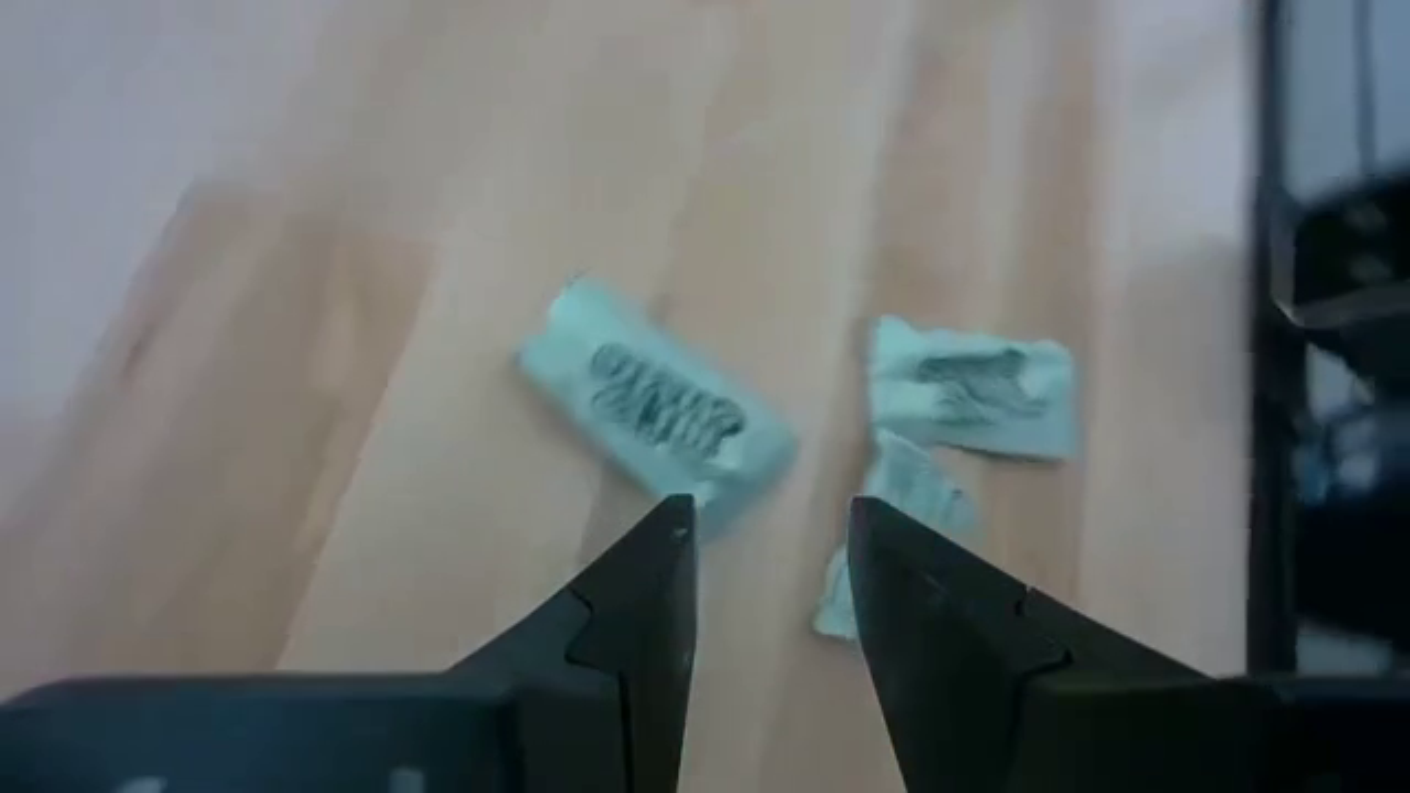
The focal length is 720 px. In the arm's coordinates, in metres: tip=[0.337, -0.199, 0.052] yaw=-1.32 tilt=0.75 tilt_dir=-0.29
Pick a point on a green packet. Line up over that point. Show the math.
Green packet: at (677, 421)
Going straight down, the gripper lands at: (678, 546)
Offset right in the image ~ -0.002 m
Offset up in the image ~ 0.024 m
Image right, in the arm's axes = (cos(yaw), sin(yaw)) = (cos(-1.32), sin(-1.32)) = (0.248, -0.969)
Image up, in the arm's axes = (-sin(yaw), cos(yaw)) = (0.969, 0.248)
Move = offset right * image right + offset up * image up = -0.002 * (0.248, -0.969) + 0.024 * (0.969, 0.248) = (0.023, 0.008) m
Goal = tip + move = (0.337, -0.199) + (0.023, 0.008) = (0.360, -0.191) m
Distance to move = sqrt(0.023**2 + 0.008**2) = 0.024 m
Lined up before moving (within 0.02 m)? 0.024 >= 0.02, so no
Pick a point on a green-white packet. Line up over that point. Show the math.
Green-white packet: at (908, 481)
Going straight down, the gripper lands at: (678, 546)
Offset right in the image ~ 0.051 m
Offset up in the image ~ 0.015 m
Image right, in the arm's axes = (cos(yaw), sin(yaw)) = (cos(-1.32), sin(-1.32)) = (0.248, -0.969)
Image up, in the arm's axes = (-sin(yaw), cos(yaw)) = (0.969, 0.248)
Move = offset right * image right + offset up * image up = 0.051 * (0.248, -0.969) + 0.015 * (0.969, 0.248) = (0.027, -0.046) m
Goal = tip + move = (0.337, -0.199) + (0.027, -0.046) = (0.364, -0.245) m
Distance to move = sqrt(0.027**2 + (-0.046)**2) = 0.053 m
Lined up before moving (within 0.02 m)? 0.053 >= 0.02, so no
